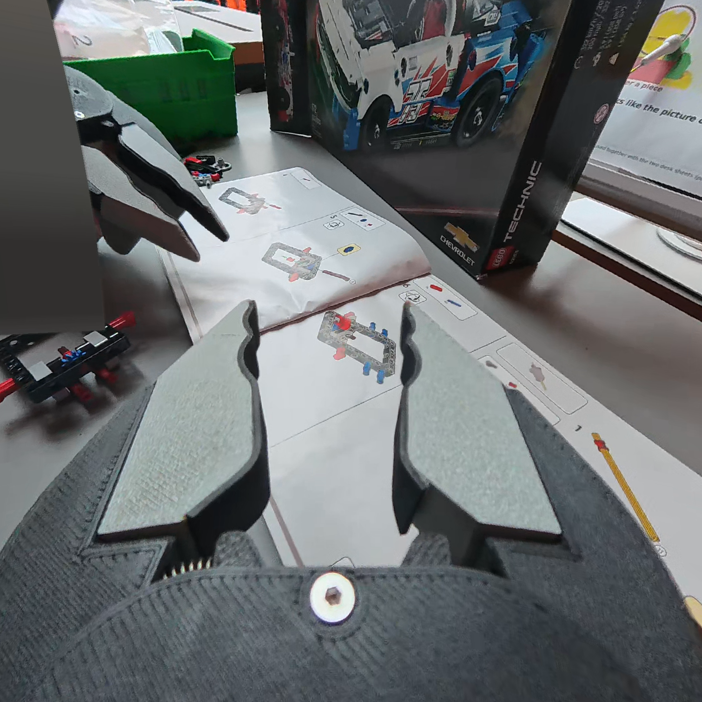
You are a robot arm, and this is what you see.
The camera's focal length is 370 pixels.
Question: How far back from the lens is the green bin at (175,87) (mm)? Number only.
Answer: 454

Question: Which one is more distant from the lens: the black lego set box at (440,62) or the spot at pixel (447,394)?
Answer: black lego set box at (440,62)

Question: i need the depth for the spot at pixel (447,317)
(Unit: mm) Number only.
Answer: 270

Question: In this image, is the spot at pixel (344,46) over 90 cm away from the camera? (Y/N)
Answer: N

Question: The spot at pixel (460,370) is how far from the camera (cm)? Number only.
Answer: 10.0

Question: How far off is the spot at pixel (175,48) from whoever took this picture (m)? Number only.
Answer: 0.558

